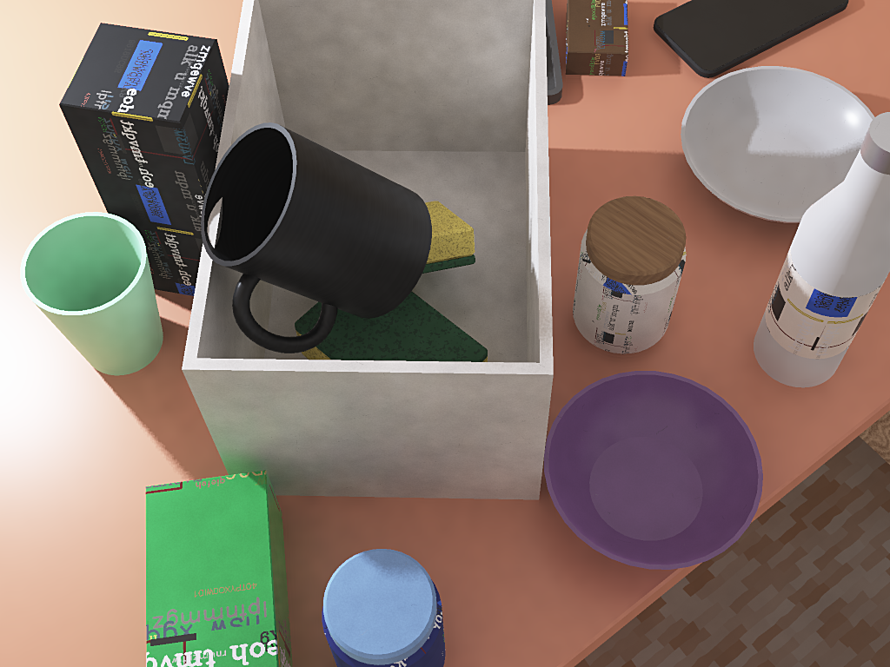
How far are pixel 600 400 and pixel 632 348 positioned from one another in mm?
58

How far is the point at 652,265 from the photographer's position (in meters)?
0.738

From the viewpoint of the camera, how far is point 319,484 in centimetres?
75.5

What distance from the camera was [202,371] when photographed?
63.0 centimetres

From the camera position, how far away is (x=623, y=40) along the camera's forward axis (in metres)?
0.943

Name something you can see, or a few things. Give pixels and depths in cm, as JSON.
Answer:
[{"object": "jar", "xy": [383, 612], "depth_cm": 62.4}, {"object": "bowl", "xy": [773, 139], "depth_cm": 91.5}]

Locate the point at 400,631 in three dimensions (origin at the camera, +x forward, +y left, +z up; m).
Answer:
(0.618, 0.024, -0.159)

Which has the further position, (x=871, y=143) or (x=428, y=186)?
(x=428, y=186)

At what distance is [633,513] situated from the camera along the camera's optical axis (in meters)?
0.756

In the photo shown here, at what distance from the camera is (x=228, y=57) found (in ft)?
3.214

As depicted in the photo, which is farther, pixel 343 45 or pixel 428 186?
pixel 428 186

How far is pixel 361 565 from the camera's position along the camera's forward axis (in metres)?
0.638

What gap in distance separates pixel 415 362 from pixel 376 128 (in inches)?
12.70

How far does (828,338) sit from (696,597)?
2.625 ft

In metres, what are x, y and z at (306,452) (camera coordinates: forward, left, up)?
(0.715, 0.085, -0.073)

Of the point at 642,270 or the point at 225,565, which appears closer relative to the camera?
the point at 225,565

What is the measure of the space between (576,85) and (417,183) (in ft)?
0.539

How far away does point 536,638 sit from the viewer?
0.719 meters
